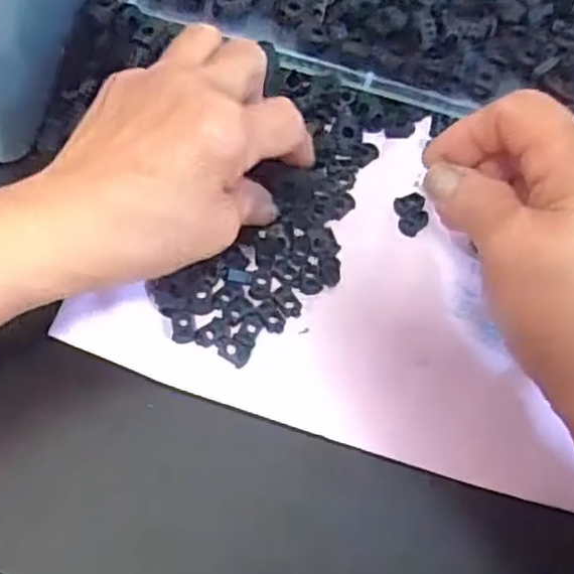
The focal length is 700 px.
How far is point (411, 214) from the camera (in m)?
0.348
